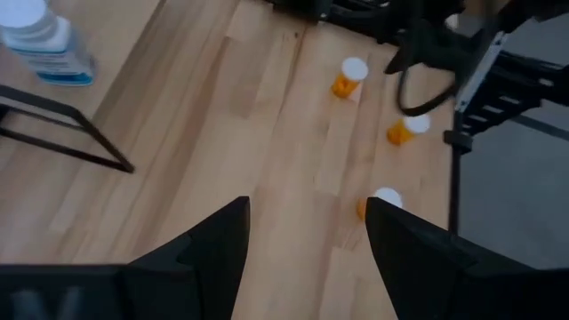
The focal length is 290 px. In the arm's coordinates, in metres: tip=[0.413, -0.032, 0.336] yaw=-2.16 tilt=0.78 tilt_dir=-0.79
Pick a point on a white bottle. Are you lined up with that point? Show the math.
White bottle: pixel (40, 36)
Going straight down, the gripper lands at: (249, 269)
Offset right in the picture ≈ -0.200 m
Offset up in the picture ≈ 0.168 m
Picture right, in the arm's axes = (cos(yaw), sin(yaw)) = (cos(-2.16), sin(-2.16)) = (-0.556, -0.831)
Picture up, in the arm's axes = (-sin(yaw), cos(yaw)) = (0.831, -0.556)
Move = offset right * picture right + offset up * picture up = -0.200 * (-0.556, -0.831) + 0.168 * (0.831, -0.556) = (0.251, 0.073) m
New position = tip + move = (0.413, -0.032) + (0.251, 0.073) = (0.664, 0.041) m
Length of the move = sqrt(0.251^2 + 0.073^2) = 0.261 m
Lined up (within 0.02 m)? 0.261 >= 0.02, so no
